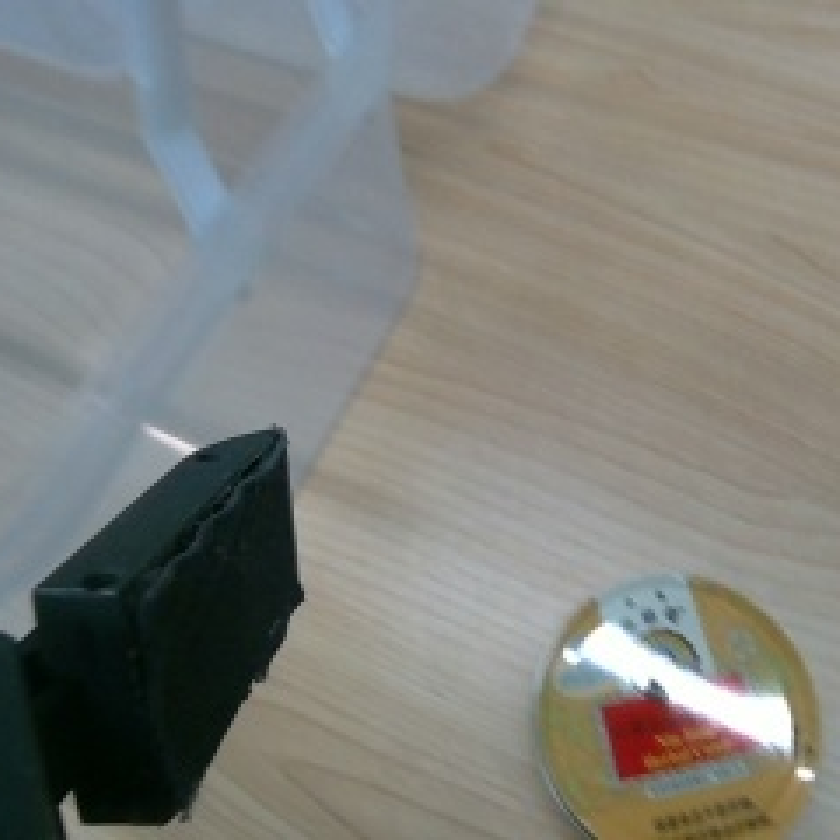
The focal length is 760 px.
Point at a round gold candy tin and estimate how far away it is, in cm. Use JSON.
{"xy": [680, 726], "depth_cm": 18.2}
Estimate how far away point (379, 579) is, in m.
0.23
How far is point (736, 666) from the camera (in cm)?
18.8
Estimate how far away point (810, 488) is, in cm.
23.6
